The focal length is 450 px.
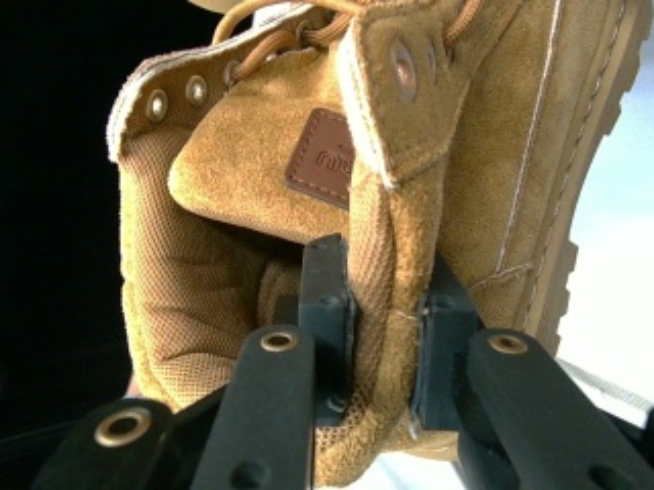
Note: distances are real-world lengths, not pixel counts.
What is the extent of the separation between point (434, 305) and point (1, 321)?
2.989 ft

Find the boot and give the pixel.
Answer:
(307, 205)

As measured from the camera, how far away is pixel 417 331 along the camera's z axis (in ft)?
0.273

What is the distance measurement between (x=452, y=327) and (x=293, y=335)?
28mm

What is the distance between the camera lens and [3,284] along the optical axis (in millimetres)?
757

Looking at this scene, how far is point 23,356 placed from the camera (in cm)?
80.0

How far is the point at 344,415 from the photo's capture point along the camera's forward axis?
87mm

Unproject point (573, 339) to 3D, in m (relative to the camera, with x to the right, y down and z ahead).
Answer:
(0.179, 0.069, 0.320)

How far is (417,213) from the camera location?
82 mm

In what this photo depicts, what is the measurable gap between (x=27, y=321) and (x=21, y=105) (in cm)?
37.3

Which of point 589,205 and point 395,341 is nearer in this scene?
point 395,341

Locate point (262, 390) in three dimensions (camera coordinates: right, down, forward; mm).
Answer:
(-9, 21, 62)

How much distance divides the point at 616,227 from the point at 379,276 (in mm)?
276

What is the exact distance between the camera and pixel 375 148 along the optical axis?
7.7cm

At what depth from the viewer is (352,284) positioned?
3.37 inches

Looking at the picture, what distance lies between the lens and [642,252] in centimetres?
28.0

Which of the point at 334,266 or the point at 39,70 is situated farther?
the point at 39,70

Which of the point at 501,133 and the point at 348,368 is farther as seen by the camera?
the point at 501,133
